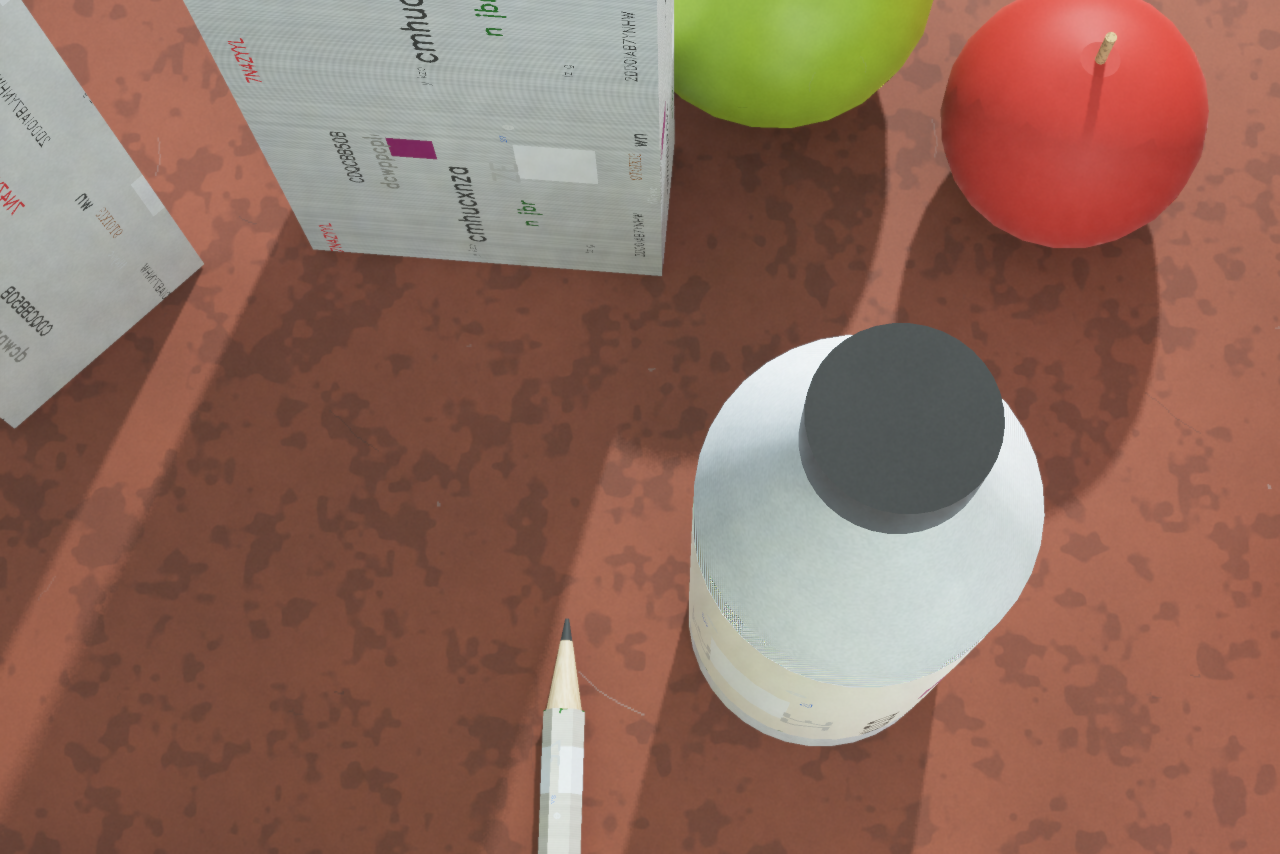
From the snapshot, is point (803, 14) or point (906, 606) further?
point (803, 14)

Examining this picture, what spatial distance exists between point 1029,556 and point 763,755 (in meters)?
0.126

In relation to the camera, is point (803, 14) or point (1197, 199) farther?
point (1197, 199)

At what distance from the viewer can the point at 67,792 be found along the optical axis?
1.338ft

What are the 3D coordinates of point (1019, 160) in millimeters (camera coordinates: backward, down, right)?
(-399, -62, 88)

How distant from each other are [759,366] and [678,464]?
3.3cm

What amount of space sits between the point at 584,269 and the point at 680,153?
0.041 m

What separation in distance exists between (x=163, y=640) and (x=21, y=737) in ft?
0.130

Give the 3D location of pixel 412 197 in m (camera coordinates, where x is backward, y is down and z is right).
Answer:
(-0.408, -0.054, -0.054)

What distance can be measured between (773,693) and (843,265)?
13.7 cm

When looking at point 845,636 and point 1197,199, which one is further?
point 1197,199

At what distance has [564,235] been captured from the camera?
42.2 cm

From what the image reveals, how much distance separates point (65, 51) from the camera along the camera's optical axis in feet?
1.523

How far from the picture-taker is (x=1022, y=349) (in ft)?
1.427

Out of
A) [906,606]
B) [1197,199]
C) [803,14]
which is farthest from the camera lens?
[1197,199]

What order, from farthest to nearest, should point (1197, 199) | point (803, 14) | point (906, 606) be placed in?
1. point (1197, 199)
2. point (803, 14)
3. point (906, 606)

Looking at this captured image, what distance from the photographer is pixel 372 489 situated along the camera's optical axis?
0.428 m

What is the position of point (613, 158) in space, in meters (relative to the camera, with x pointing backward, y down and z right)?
(-0.377, -0.059, -0.006)

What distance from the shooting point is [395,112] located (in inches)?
14.38

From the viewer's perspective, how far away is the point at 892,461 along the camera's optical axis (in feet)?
0.841

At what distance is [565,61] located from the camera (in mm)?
337

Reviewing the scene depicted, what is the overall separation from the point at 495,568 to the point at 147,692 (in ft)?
0.290

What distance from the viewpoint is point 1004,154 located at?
401 mm
